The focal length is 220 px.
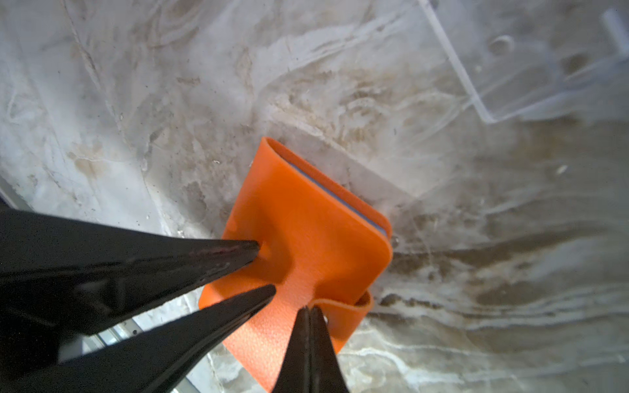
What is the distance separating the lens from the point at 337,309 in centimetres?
9.1

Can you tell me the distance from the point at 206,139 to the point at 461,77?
12.4cm

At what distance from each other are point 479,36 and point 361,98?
4.1 cm

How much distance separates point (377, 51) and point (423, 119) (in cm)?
3.0

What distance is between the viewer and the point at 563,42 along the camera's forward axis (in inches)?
2.60

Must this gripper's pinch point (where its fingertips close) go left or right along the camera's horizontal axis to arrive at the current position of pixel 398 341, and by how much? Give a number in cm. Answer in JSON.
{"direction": "right", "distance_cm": 4.1}

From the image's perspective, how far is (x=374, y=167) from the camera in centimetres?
9.3

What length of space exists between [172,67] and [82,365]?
13.4 centimetres

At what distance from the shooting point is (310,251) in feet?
0.311

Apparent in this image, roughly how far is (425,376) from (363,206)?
0.255 feet

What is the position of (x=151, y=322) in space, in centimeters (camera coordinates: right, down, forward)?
(-13.4, 10.0, 18.5)

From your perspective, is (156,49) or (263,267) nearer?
(263,267)

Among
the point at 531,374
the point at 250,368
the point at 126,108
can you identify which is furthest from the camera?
the point at 126,108

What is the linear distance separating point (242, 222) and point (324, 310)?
5.5 centimetres

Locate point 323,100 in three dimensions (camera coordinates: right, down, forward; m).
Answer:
(0.006, -0.039, 0.097)

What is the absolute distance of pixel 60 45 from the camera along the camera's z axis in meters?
0.169

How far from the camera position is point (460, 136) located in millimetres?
80

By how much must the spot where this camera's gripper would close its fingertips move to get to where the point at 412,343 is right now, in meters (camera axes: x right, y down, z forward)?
(0.047, 0.012, 0.005)

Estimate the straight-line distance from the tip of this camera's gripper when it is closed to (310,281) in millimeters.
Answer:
15

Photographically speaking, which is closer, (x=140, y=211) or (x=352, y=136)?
(x=352, y=136)

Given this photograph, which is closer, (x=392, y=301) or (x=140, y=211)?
(x=392, y=301)

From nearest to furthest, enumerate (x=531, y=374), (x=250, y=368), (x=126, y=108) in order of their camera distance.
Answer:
1. (x=531, y=374)
2. (x=250, y=368)
3. (x=126, y=108)

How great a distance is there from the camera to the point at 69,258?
61 mm

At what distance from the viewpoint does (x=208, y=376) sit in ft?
0.541

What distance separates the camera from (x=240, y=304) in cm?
8.1

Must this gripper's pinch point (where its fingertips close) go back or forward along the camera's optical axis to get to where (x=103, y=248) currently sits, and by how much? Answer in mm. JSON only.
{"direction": "back", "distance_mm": 27}

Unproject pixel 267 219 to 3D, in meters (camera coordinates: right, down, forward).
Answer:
(-0.020, 0.011, 0.103)
